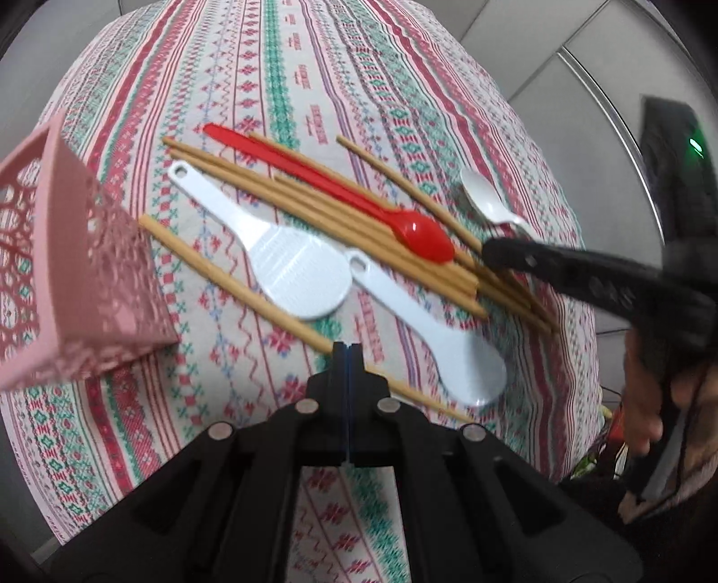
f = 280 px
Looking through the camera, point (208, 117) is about 0.174 m away.
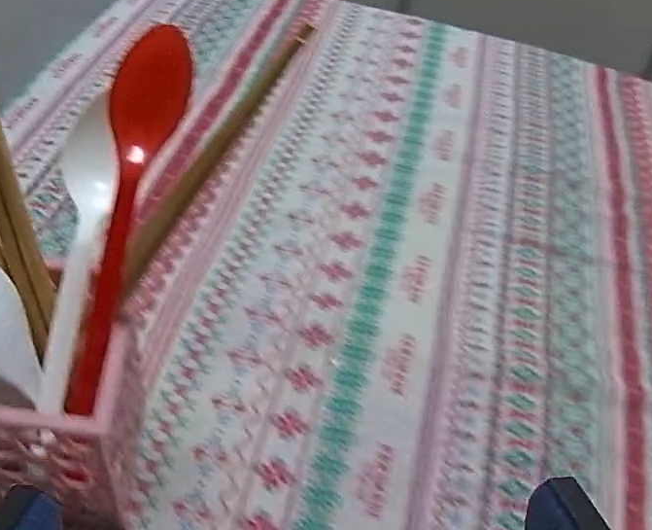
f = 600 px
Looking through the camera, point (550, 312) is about 0.399 m away.
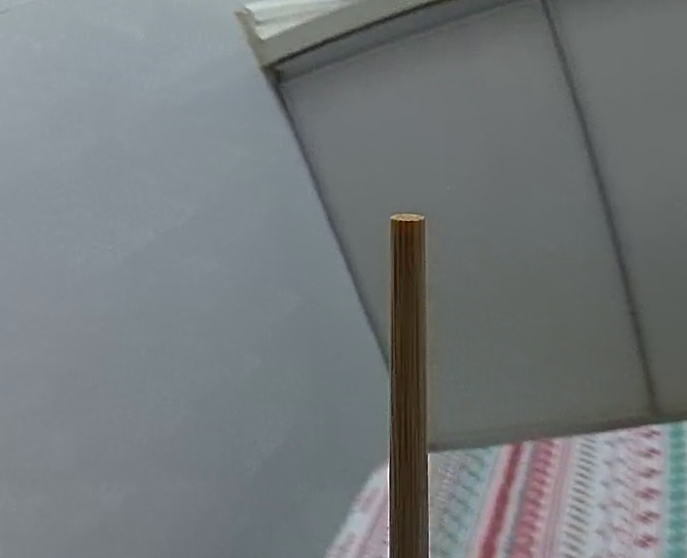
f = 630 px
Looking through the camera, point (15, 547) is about 0.518 m away.
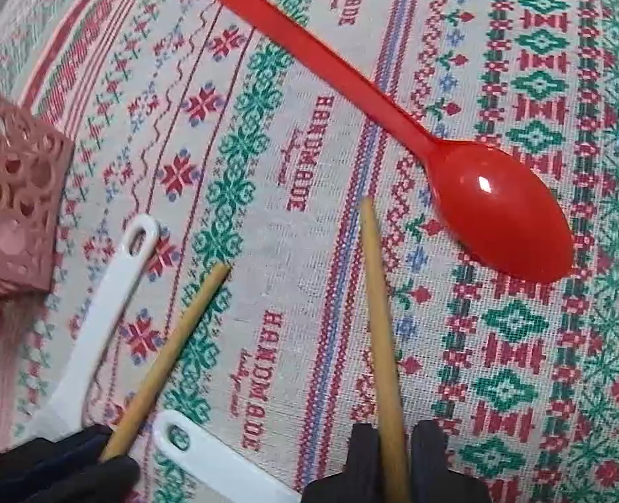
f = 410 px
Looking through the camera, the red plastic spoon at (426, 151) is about 0.116 m away.
